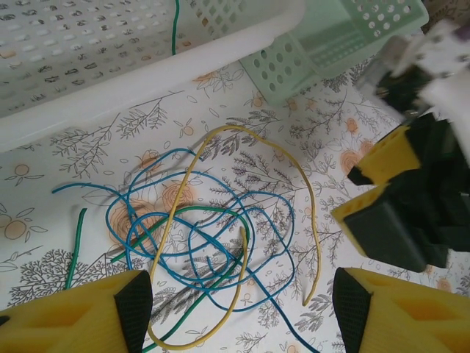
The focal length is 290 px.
- vertical aim offset for the white basket near <105, 47>, gripper frame: 65 millimeters up
- sideways and up-down TCP shift to the teal basket near <340, 32>: 145 millimeters right and 80 millimeters up
- forward gap from the jaw tips along the tool axis to the teal basket near <340, 32>: 390 millimeters
- the white basket near <105, 47> side-to-side offset relative to the gripper: 119 millimeters left
- forward distance from fingertips along the tool axis to the white basket near <105, 47>: 204 millimeters
